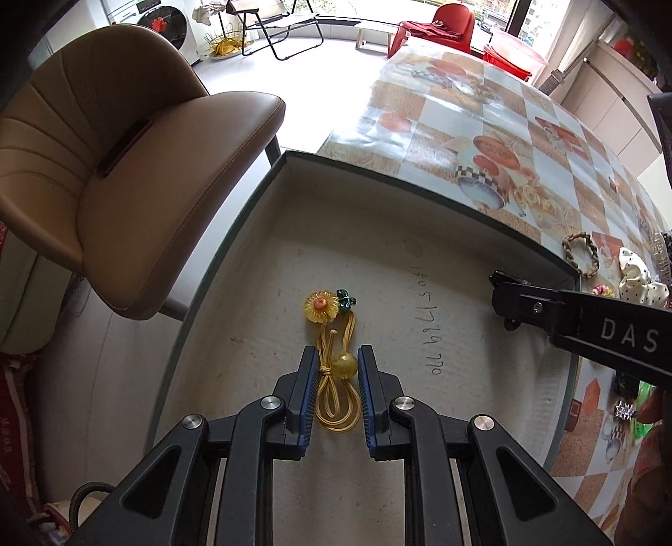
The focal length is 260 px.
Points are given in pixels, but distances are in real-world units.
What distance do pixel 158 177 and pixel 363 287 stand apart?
0.41 m

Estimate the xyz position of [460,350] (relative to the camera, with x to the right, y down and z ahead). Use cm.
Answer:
(7.0, 3.7, 13.6)

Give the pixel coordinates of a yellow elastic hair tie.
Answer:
[336,378]

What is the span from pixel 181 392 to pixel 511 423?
0.642ft

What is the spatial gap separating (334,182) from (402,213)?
45 mm

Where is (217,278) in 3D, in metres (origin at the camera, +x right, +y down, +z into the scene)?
(-0.060, -0.004, 0.119)

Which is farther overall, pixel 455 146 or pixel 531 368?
pixel 455 146

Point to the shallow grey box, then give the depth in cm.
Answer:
[392,231], 15.7 cm

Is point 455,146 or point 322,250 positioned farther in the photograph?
point 455,146

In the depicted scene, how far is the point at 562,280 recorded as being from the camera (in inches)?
5.19

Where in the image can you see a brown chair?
[126,147]

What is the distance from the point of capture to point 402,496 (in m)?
0.11

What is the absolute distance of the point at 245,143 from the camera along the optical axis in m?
0.36

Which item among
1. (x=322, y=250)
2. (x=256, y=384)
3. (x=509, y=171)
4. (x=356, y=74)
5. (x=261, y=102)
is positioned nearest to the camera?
(x=256, y=384)

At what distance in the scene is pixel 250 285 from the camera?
14.5 centimetres

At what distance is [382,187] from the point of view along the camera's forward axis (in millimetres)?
140

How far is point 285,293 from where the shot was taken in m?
0.14

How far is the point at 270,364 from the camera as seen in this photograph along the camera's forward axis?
13.3 centimetres

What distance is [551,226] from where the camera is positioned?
171 millimetres

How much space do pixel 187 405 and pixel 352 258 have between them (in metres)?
0.13
